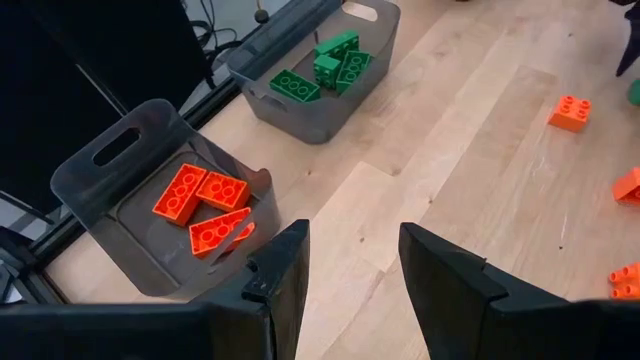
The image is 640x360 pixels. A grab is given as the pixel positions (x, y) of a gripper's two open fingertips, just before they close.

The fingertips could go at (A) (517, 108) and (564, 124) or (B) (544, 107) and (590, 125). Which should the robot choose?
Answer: B

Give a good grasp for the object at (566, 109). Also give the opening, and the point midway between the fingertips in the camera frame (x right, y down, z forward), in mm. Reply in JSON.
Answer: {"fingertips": [[543, 107], [591, 124]], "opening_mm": 52, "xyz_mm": [285, -79, 374]}

